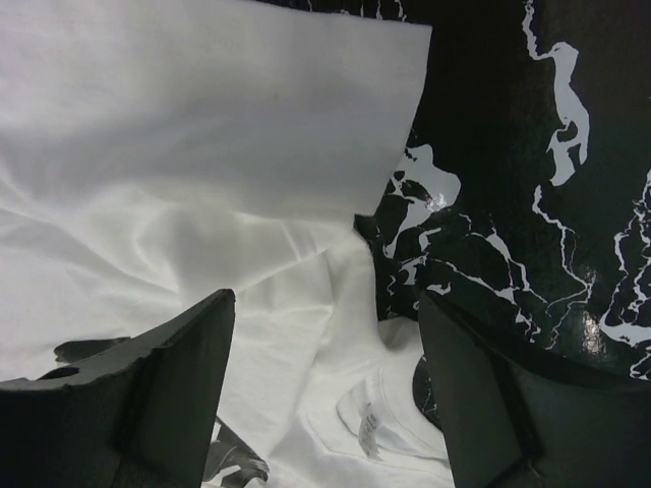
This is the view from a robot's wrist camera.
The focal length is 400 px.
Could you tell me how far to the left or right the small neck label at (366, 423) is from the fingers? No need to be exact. 3 centimetres right, more or less.
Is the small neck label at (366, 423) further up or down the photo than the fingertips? The small neck label at (366, 423) is further down in the photo.
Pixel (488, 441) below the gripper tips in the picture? Yes.
